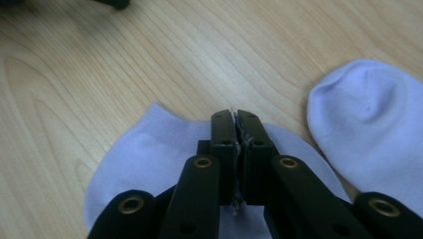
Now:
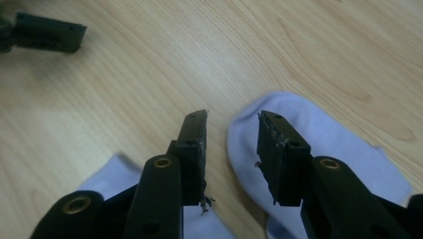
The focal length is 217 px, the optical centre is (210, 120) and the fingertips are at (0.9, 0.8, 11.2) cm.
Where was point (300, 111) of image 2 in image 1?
[396, 81]
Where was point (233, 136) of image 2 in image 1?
[314, 108]
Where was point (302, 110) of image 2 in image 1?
[398, 80]
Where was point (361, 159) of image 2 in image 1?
out of view
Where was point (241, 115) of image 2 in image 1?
[321, 85]
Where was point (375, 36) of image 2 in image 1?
out of view
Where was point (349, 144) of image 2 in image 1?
out of view
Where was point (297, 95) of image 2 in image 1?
[388, 64]
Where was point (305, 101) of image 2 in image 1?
[399, 71]
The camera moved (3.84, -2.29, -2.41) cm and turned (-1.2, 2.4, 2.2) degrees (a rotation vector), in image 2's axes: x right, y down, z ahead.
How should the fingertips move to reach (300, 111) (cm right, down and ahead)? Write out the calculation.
Same point in image 1: (396, 81)
Lens distortion: small
With the camera's turn undone = (396, 81) rotated by (1.2, -2.4, -2.2) degrees = (380, 71)
Disparity in x = 380 - 300 = 80 px
Pixels from centre = 380 - 210 = 170 px
Depth = (focal length * move right - pixels from centre * move ahead) / disparity = (217 * 3.84 - 170 * (-2.41)) / 80 = (833.28 - (-409.7)) / 80 = 1242.98 / 80 = 15.5 cm
Right of the camera = (x - centre x) * depth / focal length = (300 - 210) * 15.5 / 217 = 6.4 cm
Down from the camera = (y - centre y) * depth / focal length = (111 - 120) * 15.5 / 217 = -0.6 cm
From the fingertips = (right, down, depth) - fingertips = (6.4, -0.6, 15.5) - (0.9, 0.8, 11.2) = (5.5, -1.4, 4.3) cm
Would the fingertips close on that exact spot? no
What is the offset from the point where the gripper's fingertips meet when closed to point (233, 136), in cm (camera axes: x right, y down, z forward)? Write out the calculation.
Same point in image 1: (314, 108)
Lens distortion: small
With the camera's turn undone = (314, 108) rotated by (1.2, -2.4, -2.2) degrees = (303, 100)
Disparity in x = 303 - 233 = 70 px
Pixels from centre = 303 - 210 = 93 px
Depth = (focal length * move right - pixels from centre * move ahead) / disparity = (217 * 3.84 - 93 * (-2.41)) / 70 = (833.28 - (-224.13)) / 70 = 1057.41 / 70 = 15.1 cm
Right of the camera = (x - centre x) * depth / focal length = (233 - 210) * 15.1 / 217 = 1.6 cm
Down from the camera = (y - centre y) * depth / focal length = (136 - 120) * 15.1 / 217 = 1.1 cm
From the fingertips = (right, down, depth) - fingertips = (1.6, 1.1, 15.1) - (0.9, 0.8, 11.2) = (0.7, 0.3, 3.9) cm
Would the fingertips close on that exact spot? no
